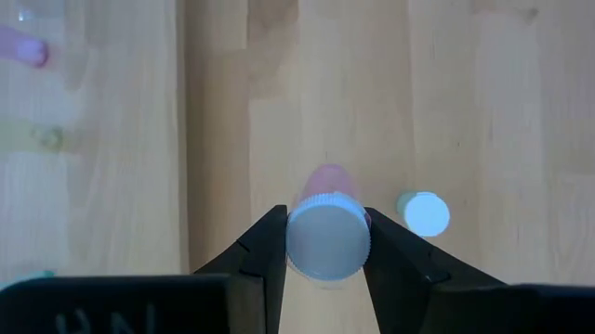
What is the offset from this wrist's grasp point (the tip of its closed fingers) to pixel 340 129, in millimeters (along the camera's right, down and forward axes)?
(24, -53, 145)

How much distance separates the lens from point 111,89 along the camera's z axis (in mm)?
242

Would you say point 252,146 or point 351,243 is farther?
point 252,146

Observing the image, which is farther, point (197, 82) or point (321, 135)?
point (197, 82)

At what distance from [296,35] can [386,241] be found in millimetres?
232

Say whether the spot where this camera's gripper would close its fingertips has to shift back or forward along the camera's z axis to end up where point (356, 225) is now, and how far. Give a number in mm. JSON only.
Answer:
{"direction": "back", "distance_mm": 21}

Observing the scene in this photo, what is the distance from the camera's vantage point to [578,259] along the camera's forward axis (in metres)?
0.222

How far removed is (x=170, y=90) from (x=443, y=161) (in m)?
0.224

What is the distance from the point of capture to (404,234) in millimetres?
80

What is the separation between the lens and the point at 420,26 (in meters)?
0.245

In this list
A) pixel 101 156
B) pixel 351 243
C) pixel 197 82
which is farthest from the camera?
pixel 197 82

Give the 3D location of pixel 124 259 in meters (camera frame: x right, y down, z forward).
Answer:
(-0.142, 0.072, 0.240)

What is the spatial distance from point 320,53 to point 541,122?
0.598ft

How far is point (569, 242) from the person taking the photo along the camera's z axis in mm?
224

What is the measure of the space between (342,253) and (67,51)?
0.951 ft

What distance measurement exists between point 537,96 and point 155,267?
325 mm

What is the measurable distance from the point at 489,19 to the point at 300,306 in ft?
0.923

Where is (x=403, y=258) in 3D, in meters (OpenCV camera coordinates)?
(0.023, 0.020, 0.067)

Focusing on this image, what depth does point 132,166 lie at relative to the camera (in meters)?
0.239

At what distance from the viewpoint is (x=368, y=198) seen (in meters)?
0.250

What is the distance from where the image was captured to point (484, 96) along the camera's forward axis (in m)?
0.235

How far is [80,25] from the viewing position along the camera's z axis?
247 millimetres

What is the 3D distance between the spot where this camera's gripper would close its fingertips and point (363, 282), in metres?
0.165

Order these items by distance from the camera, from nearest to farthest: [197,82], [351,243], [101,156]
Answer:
[351,243]
[101,156]
[197,82]

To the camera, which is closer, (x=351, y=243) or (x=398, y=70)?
(x=351, y=243)

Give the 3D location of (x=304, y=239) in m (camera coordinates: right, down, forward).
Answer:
(0.001, 0.021, 0.091)

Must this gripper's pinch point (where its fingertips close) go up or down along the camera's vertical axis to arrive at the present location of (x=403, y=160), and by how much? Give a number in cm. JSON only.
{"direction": "up", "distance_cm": 2.7}
